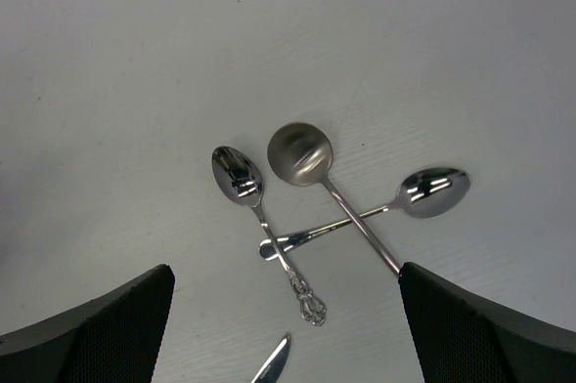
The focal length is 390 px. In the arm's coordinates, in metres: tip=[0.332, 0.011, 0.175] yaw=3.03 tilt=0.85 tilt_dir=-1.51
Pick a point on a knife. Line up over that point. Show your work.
Knife: at (268, 374)
Spot straight below the gripper: (326, 231)
Offset right in the picture ~ -0.048 m
Offset up in the picture ~ -0.124 m
Picture right, in the arm's axes = (cos(yaw), sin(yaw)) = (cos(3.03), sin(3.03)) = (-0.994, 0.111)
Picture up, in the arm's axes = (-sin(yaw), cos(yaw)) = (-0.111, -0.994)
Move = offset right * picture right + offset up * picture up = -0.048 * (-0.994, 0.111) + (-0.124) * (-0.111, -0.994) = (0.061, 0.118) m
New position = tip + move = (0.332, 0.011) + (0.061, 0.118) = (0.393, 0.129) m
Length of the move = sqrt(0.061**2 + 0.118**2) = 0.133 m
Lined up before the move (within 0.02 m)? 0.133 >= 0.02, so no
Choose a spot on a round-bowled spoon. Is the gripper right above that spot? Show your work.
Round-bowled spoon: at (298, 148)
Spot straight below the gripper: (326, 231)
Offset right in the picture ~ -0.019 m
Offset up in the picture ~ 0.063 m
Picture right, in the arm's axes = (cos(yaw), sin(yaw)) = (cos(3.03), sin(3.03)) = (-0.994, 0.111)
Picture up, in the arm's axes = (-sin(yaw), cos(yaw)) = (-0.111, -0.994)
Move = offset right * picture right + offset up * picture up = -0.019 * (-0.994, 0.111) + 0.063 * (-0.111, -0.994) = (0.012, -0.065) m
New position = tip + move = (0.332, 0.011) + (0.012, -0.065) = (0.344, -0.054) m
Length of the move = sqrt(0.012**2 + (-0.065)**2) = 0.066 m
Lined up (within 0.02 m)? 0.066 >= 0.02, so no
